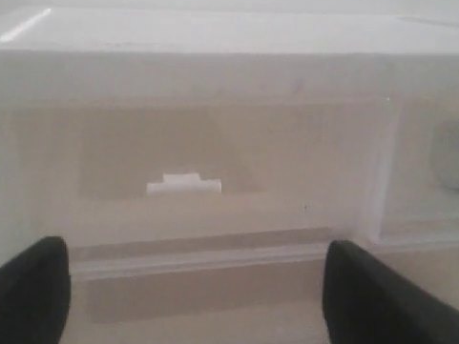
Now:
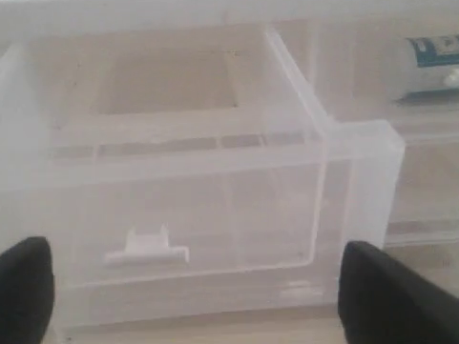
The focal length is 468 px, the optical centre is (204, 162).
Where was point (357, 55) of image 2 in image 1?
[426, 138]
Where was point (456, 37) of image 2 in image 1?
out of view
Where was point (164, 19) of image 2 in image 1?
[223, 86]
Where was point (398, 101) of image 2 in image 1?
[458, 189]
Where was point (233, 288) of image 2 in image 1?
out of view
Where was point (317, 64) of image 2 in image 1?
[388, 147]
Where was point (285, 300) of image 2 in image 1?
out of view
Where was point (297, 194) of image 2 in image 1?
hidden
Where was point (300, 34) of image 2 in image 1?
[376, 112]
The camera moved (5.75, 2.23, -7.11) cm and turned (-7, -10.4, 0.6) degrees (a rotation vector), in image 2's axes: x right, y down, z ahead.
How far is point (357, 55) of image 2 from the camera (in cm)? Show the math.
In image 1: (426, 138)
Lens distortion: small
With the camera's turn undone = (426, 138) rotated by (7, 10.4, -0.6) degrees = (545, 71)
Shift in x = 545 - 357 = 188 px
Pixels from centre = 545 - 204 = 341 px
Depth = (focal length * move right - pixels from centre * move ahead) / shift = (468 * 5.75 - 341 * (-7.11)) / 188 = (2691 - (-2424.51)) / 188 = 5115.51 / 188 = 27.2 cm
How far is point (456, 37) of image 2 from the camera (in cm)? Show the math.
In image 1: out of view, so can't triangulate
Depth ≈ 27.7 cm
